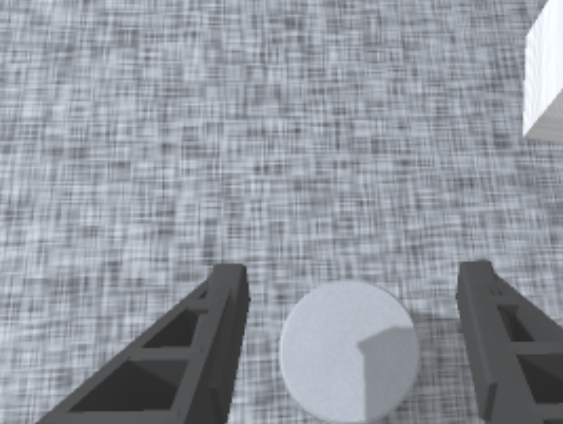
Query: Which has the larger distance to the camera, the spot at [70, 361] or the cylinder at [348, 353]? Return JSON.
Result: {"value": "spot at [70, 361]"}
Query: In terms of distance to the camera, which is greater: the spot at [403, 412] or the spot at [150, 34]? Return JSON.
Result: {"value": "spot at [150, 34]"}
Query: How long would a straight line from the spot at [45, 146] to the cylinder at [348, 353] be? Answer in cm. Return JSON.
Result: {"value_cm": 11.8}
